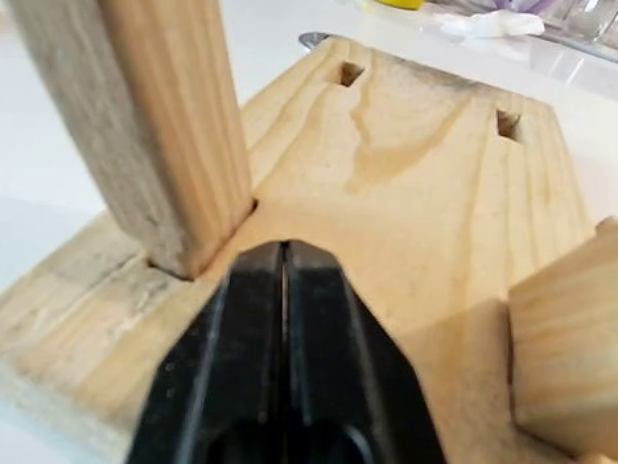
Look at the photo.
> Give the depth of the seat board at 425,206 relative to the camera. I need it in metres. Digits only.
0.134
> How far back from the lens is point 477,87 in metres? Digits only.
0.235
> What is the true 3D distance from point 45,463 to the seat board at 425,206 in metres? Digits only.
0.121
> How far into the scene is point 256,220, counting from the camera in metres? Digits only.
0.111
